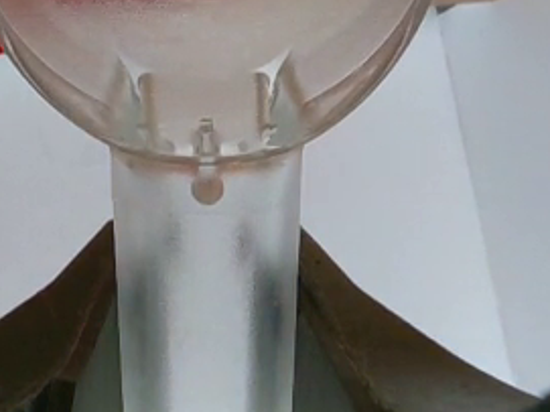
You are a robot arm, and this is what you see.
Q1. How much distance lies between pixel <516, 222> and pixel <218, 29>, point to point? (in millimeters) Format: JSON
A1. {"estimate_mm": 672}

Q2. Give me the range from the camera to pixel <218, 29>. (in millimeters) Format: JSON
A2. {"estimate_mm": 83}

Q3. Need depth of pixel <86, 305> from the camera. (in millimeters) Format: JSON
A3. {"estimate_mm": 96}

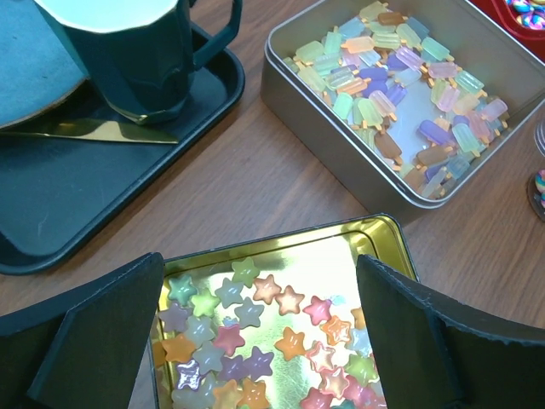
Q4. How much distance lies between pixel <220, 329> and pixel <113, 229>, point to point? (in millimeters) Format: JSON
A4. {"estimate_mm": 110}

Q5. Give me the range from the camera to pixel <71, 193>. (in millimeters) Format: JSON
A5. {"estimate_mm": 254}

Q6. Need depth of pixel <113, 229> from the camera. (in millimeters) Format: JSON
A6. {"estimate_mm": 250}

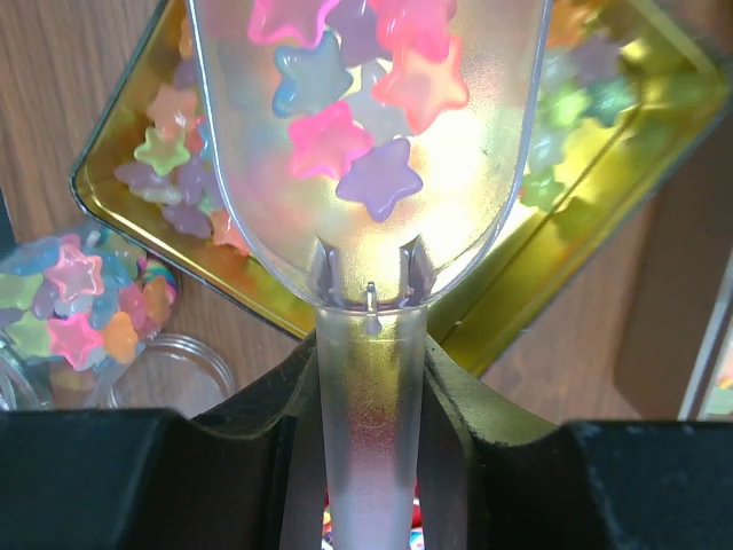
Q7. How much distance lies between pixel <619, 299> and pixel <458, 128>, point to point? (in millimeters) Format: JSON
A7. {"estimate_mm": 196}

Q8. Give me the range from the camera to pixel <341, 398>. (in millimeters) Format: JSON
A8. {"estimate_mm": 103}

Q9. Need depth of pixel <625, 339> from the camera. (in millimeters) Format: JSON
A9. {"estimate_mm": 243}

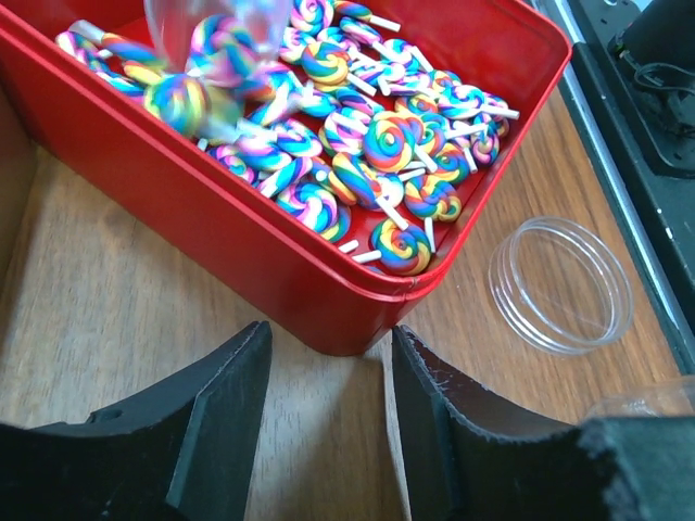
Q10. How much distance lies between pixel <552, 17> and pixel <212, 426>, point to point? (in millimeters) Format: JSON
A10. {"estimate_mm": 401}

Q11. Give me the range from the camera to pixel <386, 428>. (in millimeters) Format: JSON
A11. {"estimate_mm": 150}

Q12. Need depth of pixel <552, 17> from the camera. (in millimeters) Format: JSON
A12. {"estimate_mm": 345}

